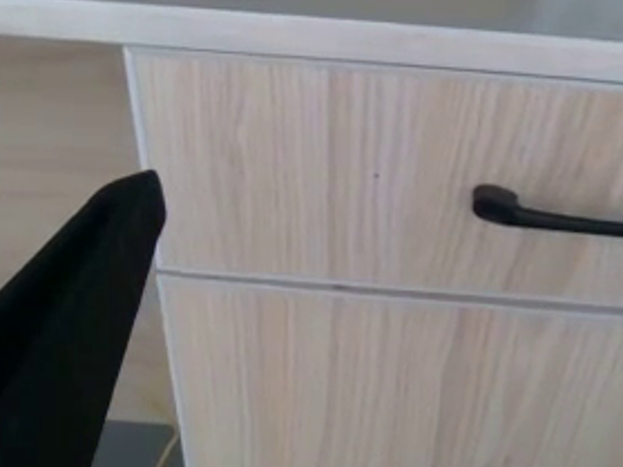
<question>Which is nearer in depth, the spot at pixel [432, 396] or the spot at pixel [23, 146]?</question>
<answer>The spot at pixel [432, 396]</answer>
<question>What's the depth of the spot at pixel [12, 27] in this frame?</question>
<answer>About 12.8 inches</answer>
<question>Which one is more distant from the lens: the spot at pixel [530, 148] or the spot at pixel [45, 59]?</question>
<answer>The spot at pixel [45, 59]</answer>
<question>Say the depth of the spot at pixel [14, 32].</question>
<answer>About 12.9 inches</answer>
